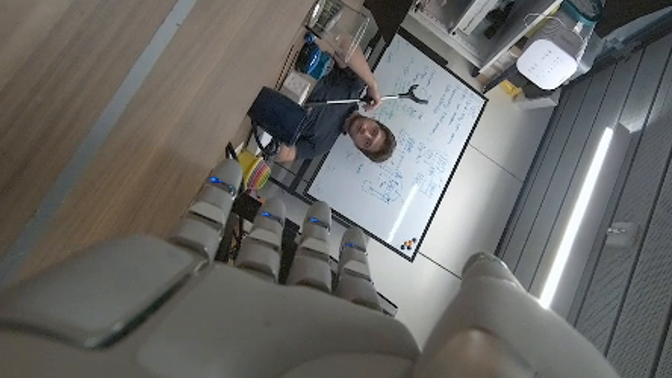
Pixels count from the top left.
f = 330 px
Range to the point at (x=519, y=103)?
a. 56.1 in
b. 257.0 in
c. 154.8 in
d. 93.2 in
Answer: d. 93.2 in
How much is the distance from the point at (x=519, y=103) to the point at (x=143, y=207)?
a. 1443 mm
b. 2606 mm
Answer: b. 2606 mm
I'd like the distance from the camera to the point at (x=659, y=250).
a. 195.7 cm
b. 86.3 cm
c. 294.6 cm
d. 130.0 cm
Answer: d. 130.0 cm
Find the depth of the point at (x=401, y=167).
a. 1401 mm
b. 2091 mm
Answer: b. 2091 mm
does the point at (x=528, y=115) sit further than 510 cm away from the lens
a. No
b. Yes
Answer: a. No
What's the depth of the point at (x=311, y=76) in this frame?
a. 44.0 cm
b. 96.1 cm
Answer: b. 96.1 cm
